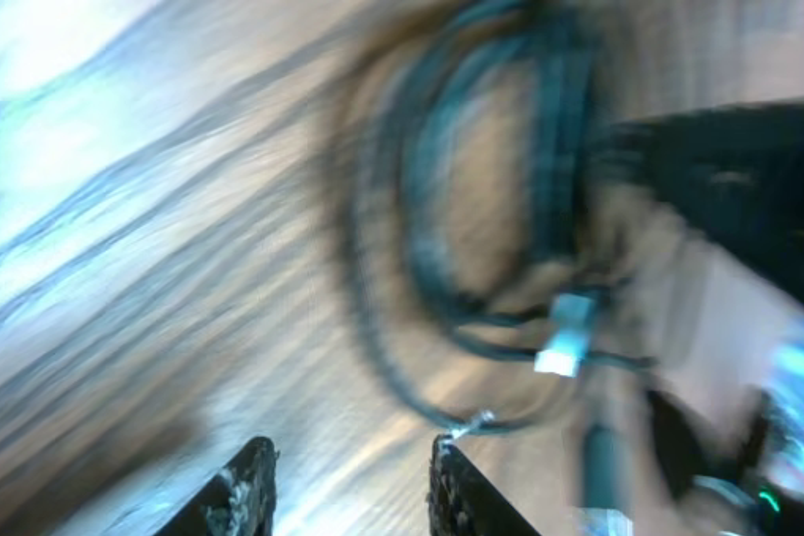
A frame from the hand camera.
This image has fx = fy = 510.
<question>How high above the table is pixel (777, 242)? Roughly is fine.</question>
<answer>7 centimeters</answer>
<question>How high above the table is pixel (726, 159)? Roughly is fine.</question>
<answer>6 centimeters</answer>
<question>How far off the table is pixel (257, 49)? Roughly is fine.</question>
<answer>0 centimeters</answer>
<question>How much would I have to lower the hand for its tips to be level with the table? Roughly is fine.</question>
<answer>3 centimeters</answer>
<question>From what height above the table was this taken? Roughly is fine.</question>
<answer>9 centimeters</answer>
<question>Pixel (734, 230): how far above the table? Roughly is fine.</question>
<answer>6 centimeters</answer>
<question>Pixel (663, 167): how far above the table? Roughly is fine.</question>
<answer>4 centimeters</answer>
